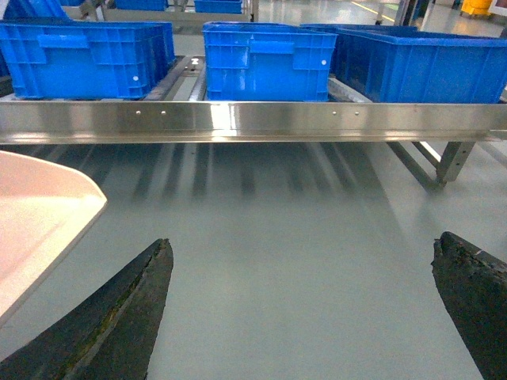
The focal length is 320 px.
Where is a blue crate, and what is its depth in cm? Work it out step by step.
Pixel: (256, 61)
Edges: (206, 61), (328, 62)
Apparent size = √((328 − 206)² + (62 − 61)²) = 122 px
Actual size ≈ 30.9 cm
Depth = focal length × actual size ÷ apparent size = 320 × 30.9 ÷ 122 = 81.0 cm
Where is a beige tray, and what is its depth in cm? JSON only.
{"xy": [50, 202], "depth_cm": 29.7}
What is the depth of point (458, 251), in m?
0.089
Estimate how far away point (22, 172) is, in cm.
29.6
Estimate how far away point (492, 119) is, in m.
0.832
